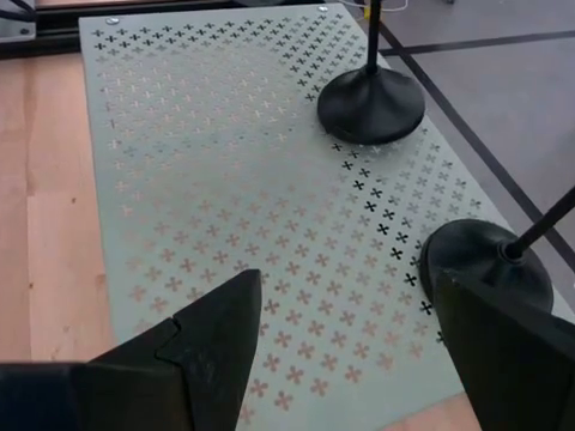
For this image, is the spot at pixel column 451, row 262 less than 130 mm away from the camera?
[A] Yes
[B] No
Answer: B
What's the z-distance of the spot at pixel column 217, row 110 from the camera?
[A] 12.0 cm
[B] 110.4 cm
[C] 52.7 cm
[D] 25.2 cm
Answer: D
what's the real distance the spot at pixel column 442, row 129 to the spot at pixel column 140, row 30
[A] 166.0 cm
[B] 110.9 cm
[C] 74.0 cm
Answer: A
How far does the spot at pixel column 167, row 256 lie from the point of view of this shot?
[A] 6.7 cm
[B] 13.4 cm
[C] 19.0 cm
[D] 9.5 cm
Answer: C
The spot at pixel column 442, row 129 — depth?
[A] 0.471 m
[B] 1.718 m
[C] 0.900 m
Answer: B
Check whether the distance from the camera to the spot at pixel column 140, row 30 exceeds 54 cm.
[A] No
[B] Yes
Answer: A
